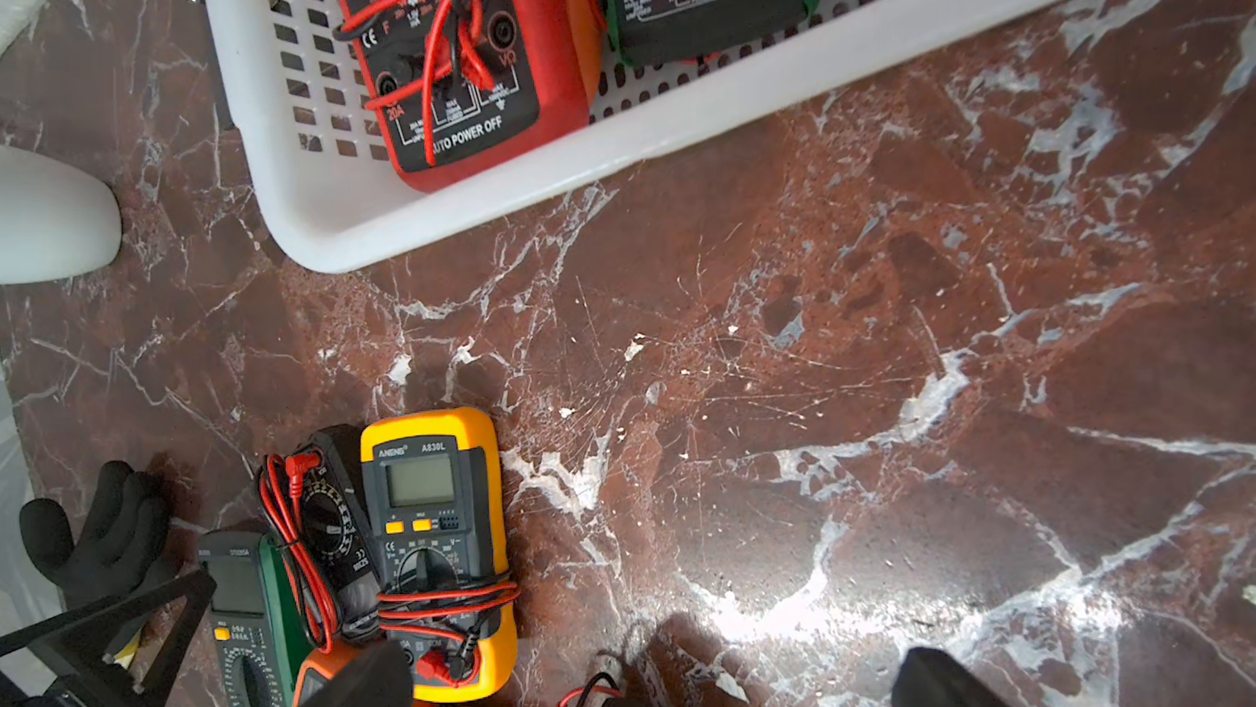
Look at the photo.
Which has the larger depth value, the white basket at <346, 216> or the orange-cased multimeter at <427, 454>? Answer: The orange-cased multimeter, I'd say.
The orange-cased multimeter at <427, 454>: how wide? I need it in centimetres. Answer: I'd put it at 7.0 centimetres.
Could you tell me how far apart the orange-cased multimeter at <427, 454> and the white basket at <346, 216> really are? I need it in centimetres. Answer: Around 12.4 centimetres.
